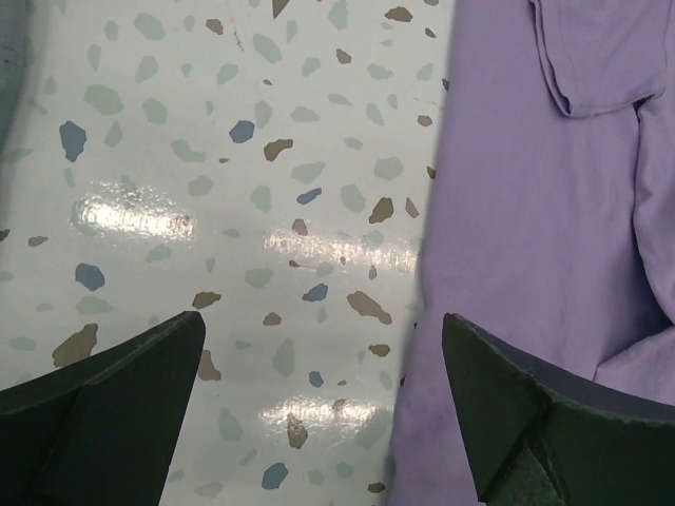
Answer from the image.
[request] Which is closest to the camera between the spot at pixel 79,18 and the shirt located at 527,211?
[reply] The nearer one is the spot at pixel 79,18.
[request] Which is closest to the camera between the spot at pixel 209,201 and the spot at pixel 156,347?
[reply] The nearer one is the spot at pixel 156,347.
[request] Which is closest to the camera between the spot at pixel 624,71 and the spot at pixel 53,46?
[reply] The nearer one is the spot at pixel 53,46.
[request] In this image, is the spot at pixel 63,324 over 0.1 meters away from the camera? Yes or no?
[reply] yes
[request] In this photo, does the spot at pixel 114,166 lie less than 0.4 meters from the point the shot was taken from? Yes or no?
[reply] yes
